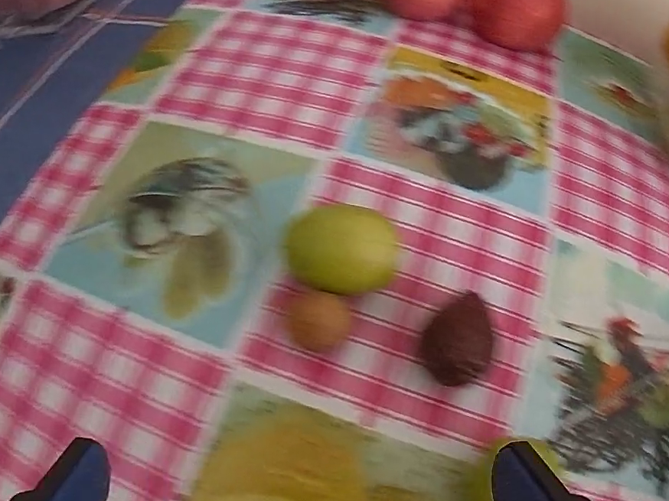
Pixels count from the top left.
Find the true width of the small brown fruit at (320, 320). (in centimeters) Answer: 2.8 cm
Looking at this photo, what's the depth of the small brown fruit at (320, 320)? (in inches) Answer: 7.5 in
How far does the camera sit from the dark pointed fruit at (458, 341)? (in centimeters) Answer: 17.6 cm
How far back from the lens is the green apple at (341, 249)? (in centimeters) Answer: 18.7 cm
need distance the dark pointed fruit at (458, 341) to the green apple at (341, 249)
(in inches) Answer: 2.3 in
